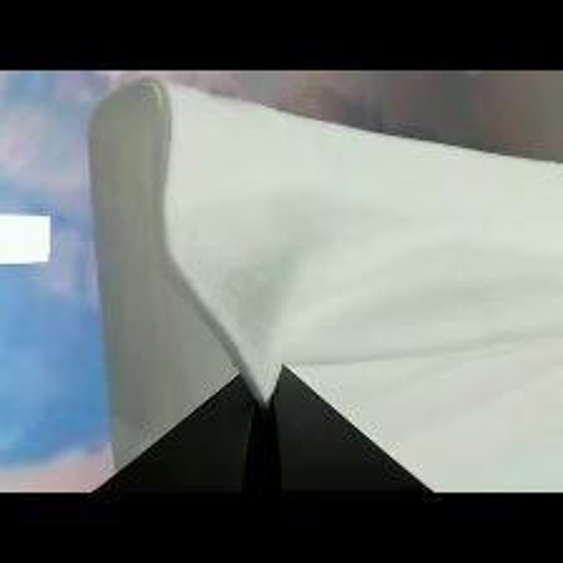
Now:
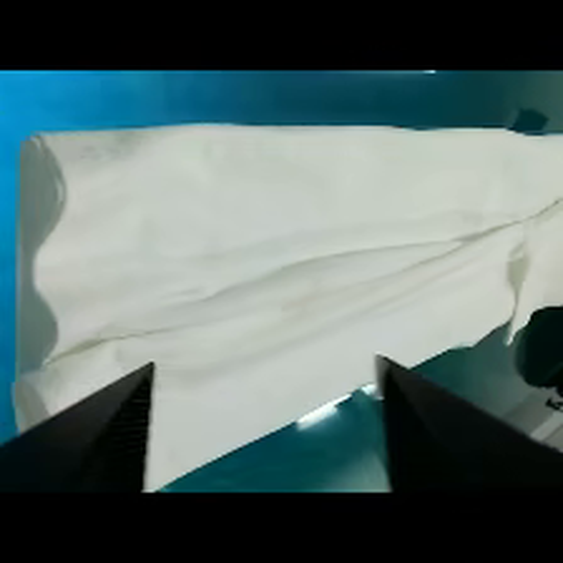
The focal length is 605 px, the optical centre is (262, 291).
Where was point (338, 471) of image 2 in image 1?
out of view
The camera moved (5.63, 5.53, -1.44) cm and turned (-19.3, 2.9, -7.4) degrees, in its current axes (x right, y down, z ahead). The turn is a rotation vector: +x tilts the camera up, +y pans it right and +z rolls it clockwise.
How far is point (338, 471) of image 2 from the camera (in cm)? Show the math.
Match in image 1: out of view, so can't triangulate
Estimated depth ≈ 47.1 cm
